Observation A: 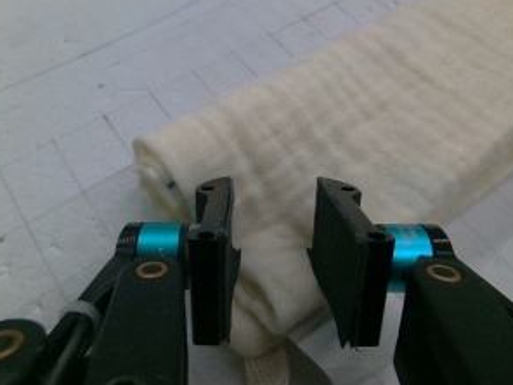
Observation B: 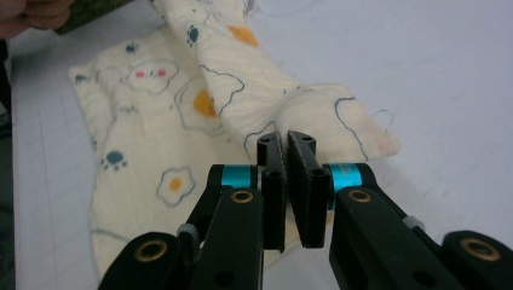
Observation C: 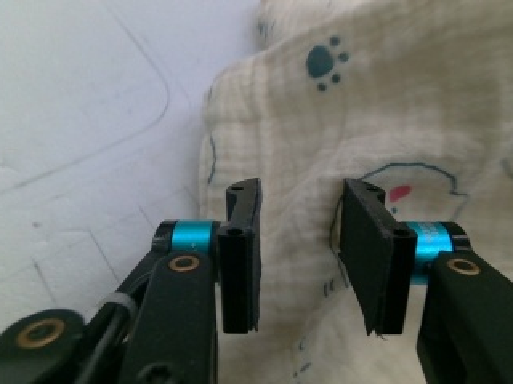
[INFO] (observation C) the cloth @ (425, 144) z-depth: 11.1 cm
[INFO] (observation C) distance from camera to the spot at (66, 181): 13.8 cm
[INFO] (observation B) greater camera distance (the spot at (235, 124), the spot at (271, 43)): the spot at (271, 43)
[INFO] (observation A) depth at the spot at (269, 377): 9.5 cm
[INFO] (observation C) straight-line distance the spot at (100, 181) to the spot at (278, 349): 9.4 cm
